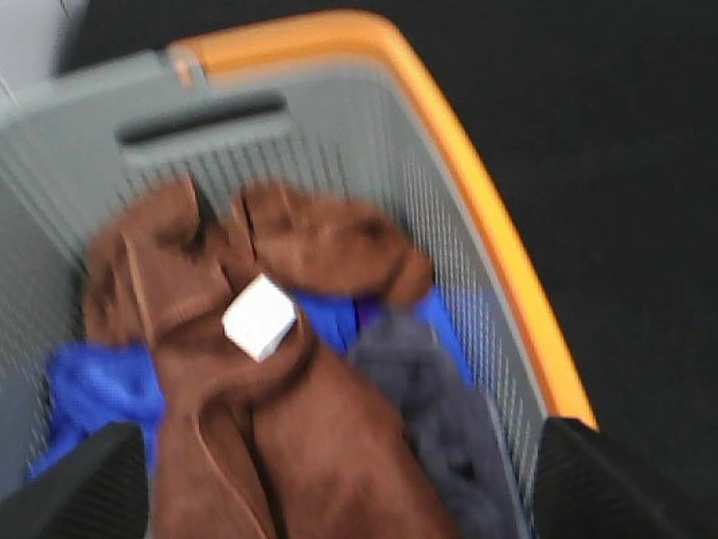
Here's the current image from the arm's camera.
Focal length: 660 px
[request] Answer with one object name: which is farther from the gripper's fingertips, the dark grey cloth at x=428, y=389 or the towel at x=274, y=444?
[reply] dark grey cloth
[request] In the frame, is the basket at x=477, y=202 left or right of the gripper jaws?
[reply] right
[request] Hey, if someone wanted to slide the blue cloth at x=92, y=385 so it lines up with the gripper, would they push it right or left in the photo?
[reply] right
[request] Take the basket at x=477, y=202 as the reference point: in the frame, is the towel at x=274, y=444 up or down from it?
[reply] down
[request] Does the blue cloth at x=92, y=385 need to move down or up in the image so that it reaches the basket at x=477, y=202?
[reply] up
